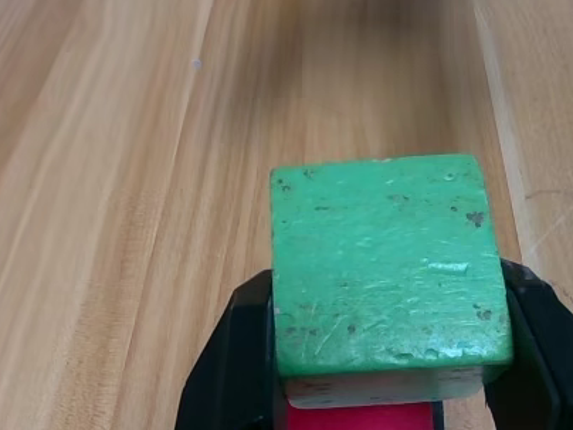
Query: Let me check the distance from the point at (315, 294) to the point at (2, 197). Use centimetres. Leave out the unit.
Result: 20.3
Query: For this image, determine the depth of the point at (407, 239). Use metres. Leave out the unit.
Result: 0.097
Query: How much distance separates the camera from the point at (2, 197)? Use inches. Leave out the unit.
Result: 9.8
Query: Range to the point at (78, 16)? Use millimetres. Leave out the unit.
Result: 328
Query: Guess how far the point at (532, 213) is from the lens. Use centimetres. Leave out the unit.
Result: 20.7
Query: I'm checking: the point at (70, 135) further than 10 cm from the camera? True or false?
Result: True
